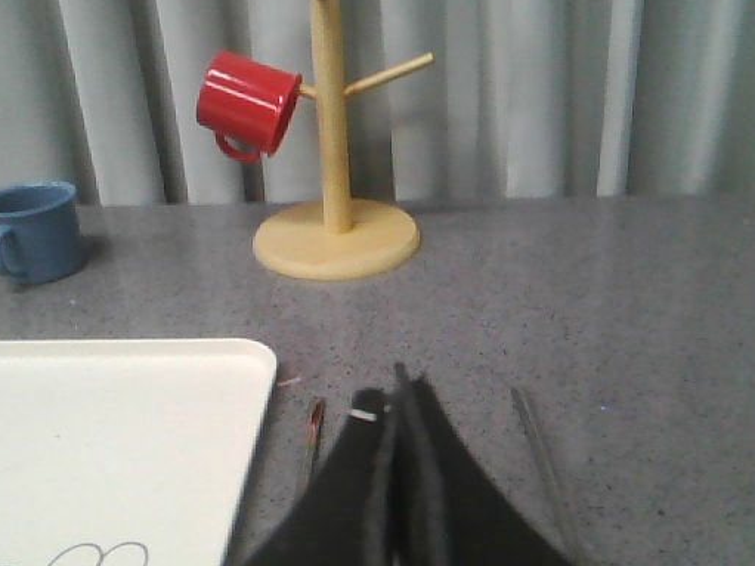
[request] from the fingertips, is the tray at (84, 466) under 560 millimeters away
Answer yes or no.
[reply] yes
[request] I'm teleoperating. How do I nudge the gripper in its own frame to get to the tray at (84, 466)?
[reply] 169 millimeters left / 185 millimeters down / 235 millimeters forward
